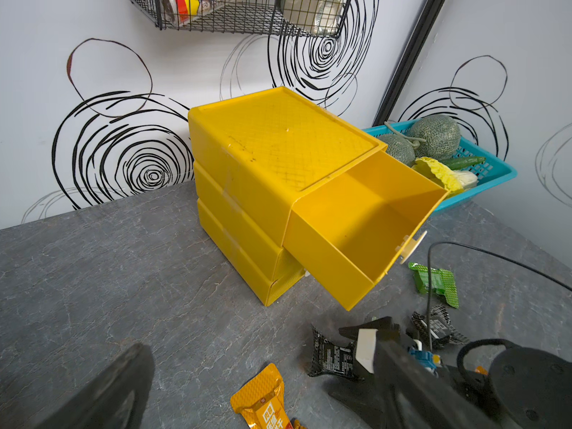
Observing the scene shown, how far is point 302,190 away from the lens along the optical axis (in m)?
0.242

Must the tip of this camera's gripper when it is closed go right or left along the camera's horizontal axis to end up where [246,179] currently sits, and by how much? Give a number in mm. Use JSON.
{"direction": "left", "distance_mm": 35}

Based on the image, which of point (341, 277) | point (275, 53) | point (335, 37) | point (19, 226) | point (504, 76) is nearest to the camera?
point (341, 277)

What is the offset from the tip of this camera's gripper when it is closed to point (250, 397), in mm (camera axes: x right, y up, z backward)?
(-37, -170, -209)

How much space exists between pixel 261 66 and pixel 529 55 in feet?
1.946

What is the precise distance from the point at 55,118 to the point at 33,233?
19.8 cm

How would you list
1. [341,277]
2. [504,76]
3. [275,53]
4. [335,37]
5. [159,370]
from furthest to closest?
[504,76] > [275,53] > [335,37] > [159,370] > [341,277]

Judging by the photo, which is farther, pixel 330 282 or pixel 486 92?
pixel 486 92

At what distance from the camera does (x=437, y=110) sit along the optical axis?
75.8 cm

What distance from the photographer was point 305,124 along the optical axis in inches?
13.56

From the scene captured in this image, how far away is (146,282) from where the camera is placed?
37.4 centimetres

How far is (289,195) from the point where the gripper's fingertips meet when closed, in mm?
157

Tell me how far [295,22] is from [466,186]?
1.693 ft

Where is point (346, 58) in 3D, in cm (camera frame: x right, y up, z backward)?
(15.6, 38.5, -65.5)

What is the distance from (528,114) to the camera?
2.015 feet

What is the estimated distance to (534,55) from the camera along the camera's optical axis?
583mm

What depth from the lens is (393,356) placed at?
8.9 centimetres

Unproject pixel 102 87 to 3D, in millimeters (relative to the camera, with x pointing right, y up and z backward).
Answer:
(-314, 203, -378)

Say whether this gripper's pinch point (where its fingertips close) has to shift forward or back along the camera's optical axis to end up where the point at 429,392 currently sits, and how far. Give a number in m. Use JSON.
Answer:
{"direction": "back", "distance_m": 0.023}

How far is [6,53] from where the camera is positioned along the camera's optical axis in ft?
0.962

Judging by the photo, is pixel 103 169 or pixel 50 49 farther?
pixel 103 169

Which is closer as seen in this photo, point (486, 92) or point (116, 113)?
point (116, 113)

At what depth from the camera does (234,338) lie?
34.9 centimetres

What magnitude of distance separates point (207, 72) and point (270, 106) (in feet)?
0.681

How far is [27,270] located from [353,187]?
1.760 feet

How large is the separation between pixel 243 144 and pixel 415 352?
0.298m

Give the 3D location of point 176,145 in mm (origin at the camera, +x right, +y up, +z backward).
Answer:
(-248, 144, -514)
